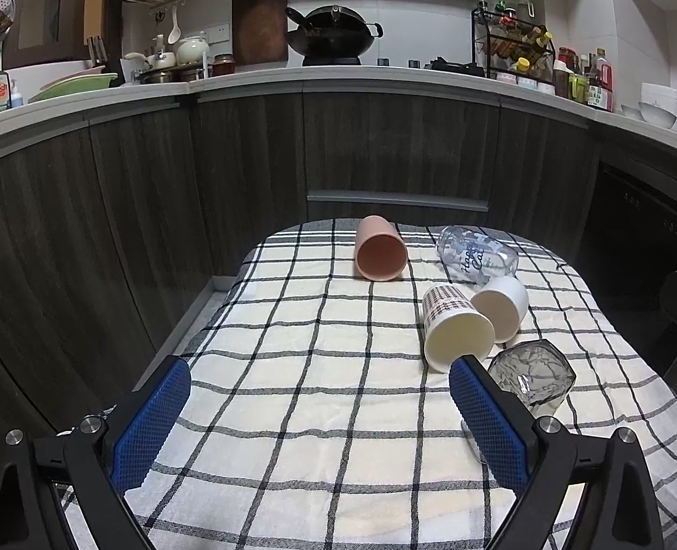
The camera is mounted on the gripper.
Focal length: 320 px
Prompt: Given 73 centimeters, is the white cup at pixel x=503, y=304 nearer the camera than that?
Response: yes

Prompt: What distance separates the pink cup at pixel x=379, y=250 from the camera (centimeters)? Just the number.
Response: 47.5

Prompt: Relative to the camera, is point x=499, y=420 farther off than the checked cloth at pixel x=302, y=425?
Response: no

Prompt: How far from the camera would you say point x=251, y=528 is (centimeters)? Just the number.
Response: 16.7

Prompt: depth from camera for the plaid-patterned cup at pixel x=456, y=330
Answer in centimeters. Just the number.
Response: 29.3

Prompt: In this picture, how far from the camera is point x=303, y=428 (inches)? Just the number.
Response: 10.1

